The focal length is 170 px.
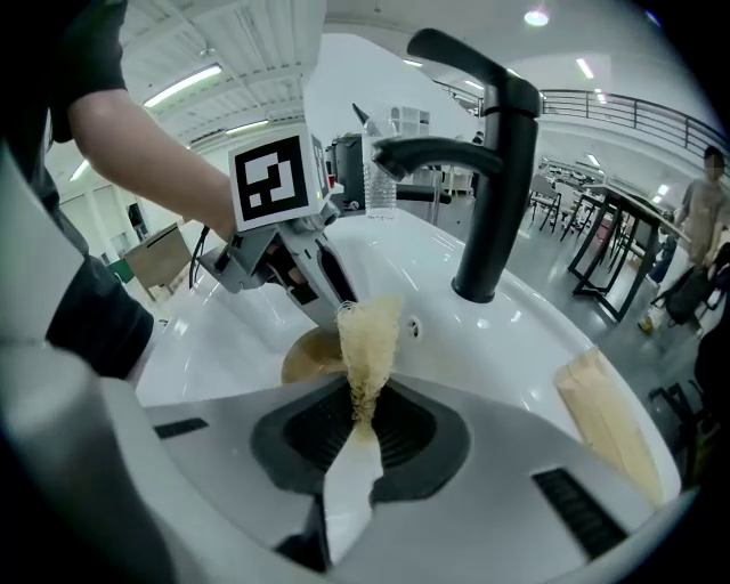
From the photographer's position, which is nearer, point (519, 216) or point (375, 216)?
point (519, 216)

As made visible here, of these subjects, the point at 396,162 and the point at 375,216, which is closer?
the point at 396,162

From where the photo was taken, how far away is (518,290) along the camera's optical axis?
151 mm

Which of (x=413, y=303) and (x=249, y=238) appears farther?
(x=413, y=303)

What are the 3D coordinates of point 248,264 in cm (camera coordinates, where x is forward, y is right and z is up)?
(13.0, -10.0, 2.0)

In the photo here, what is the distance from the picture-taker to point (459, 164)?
0.09m

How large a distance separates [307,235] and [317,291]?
5.3cm

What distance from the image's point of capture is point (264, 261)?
146 millimetres

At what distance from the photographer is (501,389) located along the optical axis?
9.3 cm

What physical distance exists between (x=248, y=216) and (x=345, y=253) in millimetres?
193

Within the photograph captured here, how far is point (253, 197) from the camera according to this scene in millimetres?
101

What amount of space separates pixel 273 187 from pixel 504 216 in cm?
16.5

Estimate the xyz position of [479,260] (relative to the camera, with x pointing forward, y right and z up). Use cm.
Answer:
(12.9, 9.6, 2.3)

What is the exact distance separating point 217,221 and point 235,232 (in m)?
0.04

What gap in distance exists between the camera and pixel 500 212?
10.0 cm

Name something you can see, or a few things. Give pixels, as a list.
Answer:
- bowl [308, 357]

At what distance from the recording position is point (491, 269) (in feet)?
0.41

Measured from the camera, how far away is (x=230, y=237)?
0.12 m
